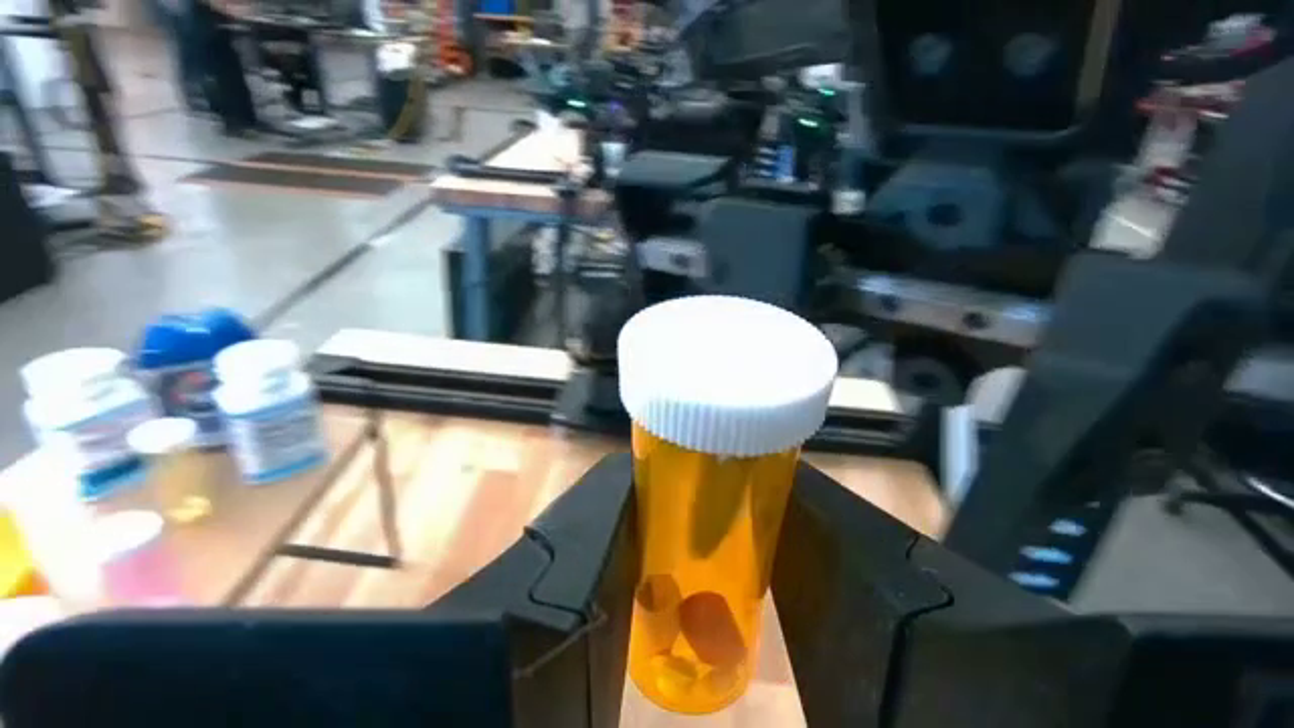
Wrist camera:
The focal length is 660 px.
est. length of the white bottle at pixel (263, 395) (centimeters): 9
closer: the white bottle at pixel (263, 395) or the orange medicine bottle at pixel (724, 360): orange medicine bottle
true distance the orange medicine bottle at pixel (724, 360) to the white bottle at pixel (263, 395) (centimeters): 40
